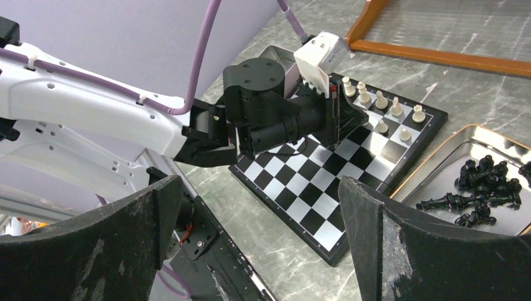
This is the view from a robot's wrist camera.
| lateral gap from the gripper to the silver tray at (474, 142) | Right by 29cm |
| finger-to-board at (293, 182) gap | 33cm |
